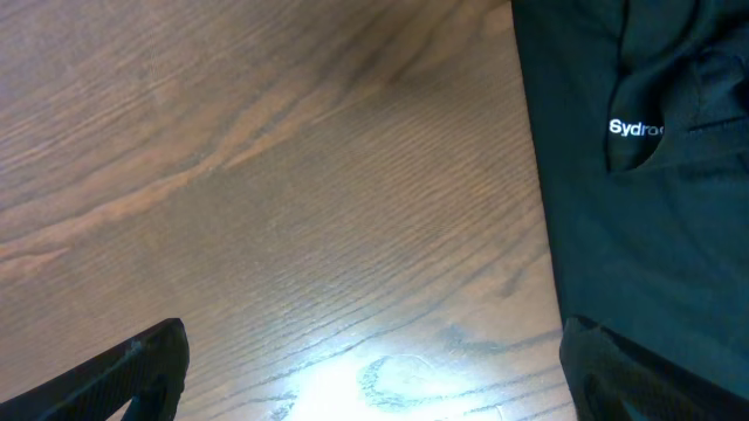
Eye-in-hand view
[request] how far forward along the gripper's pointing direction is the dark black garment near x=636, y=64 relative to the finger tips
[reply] Close to 20.6 cm.
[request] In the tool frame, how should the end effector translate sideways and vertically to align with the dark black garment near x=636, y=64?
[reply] Go 18.1 cm right and 5.4 cm up.
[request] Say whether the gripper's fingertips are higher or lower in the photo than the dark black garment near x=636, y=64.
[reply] The gripper's fingertips are lower in the photo.
